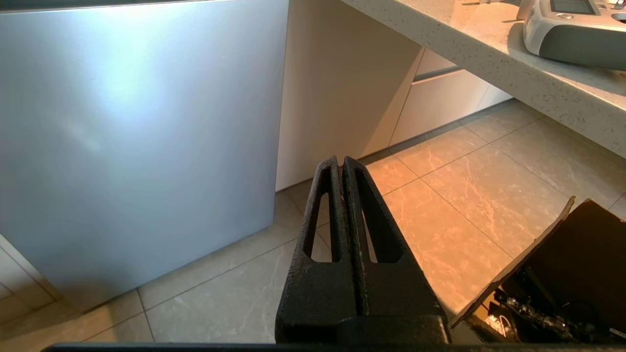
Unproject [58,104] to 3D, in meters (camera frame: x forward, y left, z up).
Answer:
(0.506, 0.413, 0.117)

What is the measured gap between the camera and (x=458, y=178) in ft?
4.692

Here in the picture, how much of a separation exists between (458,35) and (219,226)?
791mm

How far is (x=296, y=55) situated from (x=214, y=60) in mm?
254

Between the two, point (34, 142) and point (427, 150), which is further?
point (427, 150)

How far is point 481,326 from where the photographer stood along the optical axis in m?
0.952

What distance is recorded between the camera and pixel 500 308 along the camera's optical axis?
980 millimetres

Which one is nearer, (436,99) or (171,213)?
(171,213)

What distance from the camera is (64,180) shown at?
60.1 centimetres

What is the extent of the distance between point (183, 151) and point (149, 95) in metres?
0.156

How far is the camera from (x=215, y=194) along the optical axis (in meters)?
0.849

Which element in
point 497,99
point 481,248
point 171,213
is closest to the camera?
point 171,213

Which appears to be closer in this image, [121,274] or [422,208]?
[121,274]

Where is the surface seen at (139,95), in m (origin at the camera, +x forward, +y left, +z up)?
(0.569, 0.317, 0.147)

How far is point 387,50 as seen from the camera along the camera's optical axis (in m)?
0.988

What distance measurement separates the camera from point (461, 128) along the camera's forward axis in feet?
5.578

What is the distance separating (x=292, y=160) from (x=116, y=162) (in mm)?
556

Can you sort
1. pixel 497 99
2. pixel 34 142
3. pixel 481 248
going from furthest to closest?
pixel 497 99
pixel 481 248
pixel 34 142

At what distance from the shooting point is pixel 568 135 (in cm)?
174.3

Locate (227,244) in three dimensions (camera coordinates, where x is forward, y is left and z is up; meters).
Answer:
(1.041, 0.286, -0.225)

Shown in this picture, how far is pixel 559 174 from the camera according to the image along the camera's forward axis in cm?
150.9

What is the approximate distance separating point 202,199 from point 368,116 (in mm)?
657

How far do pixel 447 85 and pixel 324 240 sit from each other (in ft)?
2.776
